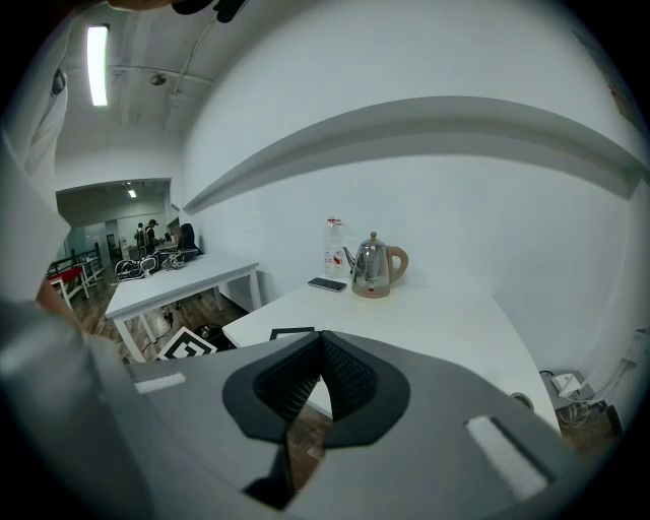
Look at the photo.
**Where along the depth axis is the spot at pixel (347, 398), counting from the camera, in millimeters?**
70 millimeters

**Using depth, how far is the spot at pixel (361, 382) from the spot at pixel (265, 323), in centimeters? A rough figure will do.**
44 centimeters

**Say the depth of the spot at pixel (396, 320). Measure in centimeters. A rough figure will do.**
41 centimeters

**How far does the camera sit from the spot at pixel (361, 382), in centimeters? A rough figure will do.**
6 centimeters

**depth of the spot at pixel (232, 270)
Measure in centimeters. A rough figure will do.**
92 centimeters

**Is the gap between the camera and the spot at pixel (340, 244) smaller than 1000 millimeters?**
Yes

